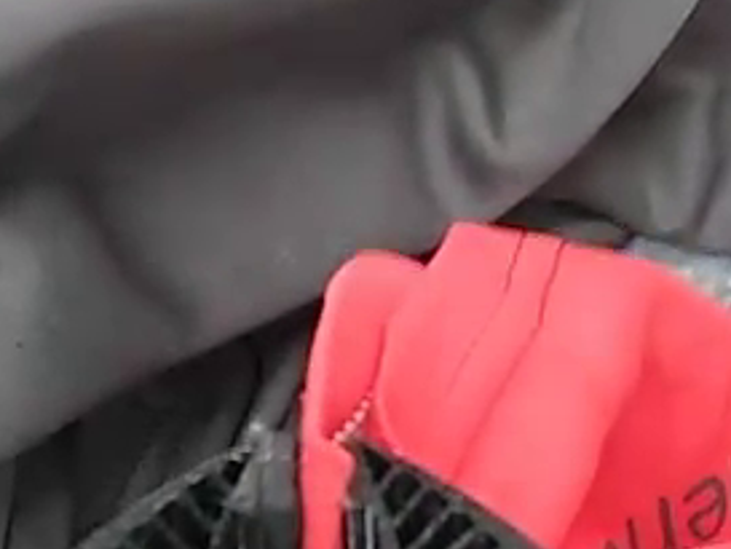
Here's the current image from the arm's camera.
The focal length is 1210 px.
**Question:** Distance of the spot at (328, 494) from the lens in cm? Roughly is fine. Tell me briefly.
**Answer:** 13 centimetres from the camera.

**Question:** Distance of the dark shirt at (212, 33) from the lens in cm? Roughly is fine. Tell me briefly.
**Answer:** 16 centimetres from the camera.

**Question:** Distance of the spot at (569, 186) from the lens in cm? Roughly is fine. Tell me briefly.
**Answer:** 23 centimetres from the camera.

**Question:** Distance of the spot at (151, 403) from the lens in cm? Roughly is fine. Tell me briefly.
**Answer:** 20 centimetres from the camera.

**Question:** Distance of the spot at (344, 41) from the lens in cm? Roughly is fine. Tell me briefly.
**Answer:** 18 centimetres from the camera.

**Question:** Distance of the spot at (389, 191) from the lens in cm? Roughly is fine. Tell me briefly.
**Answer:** 20 centimetres from the camera.

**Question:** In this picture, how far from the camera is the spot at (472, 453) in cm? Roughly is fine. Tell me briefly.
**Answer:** The camera is 16 centimetres from the spot at (472, 453).

